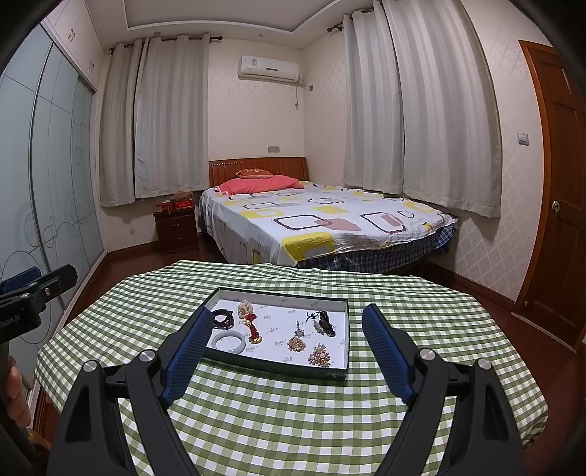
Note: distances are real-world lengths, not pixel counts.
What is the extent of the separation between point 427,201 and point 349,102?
4.277ft

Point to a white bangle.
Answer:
(230,341)

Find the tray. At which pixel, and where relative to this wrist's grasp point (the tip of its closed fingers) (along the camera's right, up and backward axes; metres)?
[271,366], offset (-0.025, -0.156, -0.210)

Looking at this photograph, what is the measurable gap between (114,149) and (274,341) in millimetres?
2693

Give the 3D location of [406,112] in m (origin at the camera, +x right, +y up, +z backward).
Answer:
(1.031, 1.185, -1.445)

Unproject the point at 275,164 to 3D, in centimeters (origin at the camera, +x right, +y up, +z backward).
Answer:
(-14.2, 115.9, -285.6)

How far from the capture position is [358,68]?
1.651 metres

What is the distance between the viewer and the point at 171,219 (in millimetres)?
2136

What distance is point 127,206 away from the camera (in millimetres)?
2143

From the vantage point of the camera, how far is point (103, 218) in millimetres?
2022

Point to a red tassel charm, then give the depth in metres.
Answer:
(252, 327), 0.460 metres

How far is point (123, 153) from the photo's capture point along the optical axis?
6.081 ft

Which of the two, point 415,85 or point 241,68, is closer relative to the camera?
point 415,85

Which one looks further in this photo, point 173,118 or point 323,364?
point 173,118

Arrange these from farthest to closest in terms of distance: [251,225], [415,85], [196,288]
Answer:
[415,85] → [251,225] → [196,288]

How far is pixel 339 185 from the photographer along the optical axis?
8.527 ft

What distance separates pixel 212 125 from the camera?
236.7cm

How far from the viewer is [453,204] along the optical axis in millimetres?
1294

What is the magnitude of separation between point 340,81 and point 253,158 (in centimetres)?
150.9

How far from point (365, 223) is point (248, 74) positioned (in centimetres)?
261.8
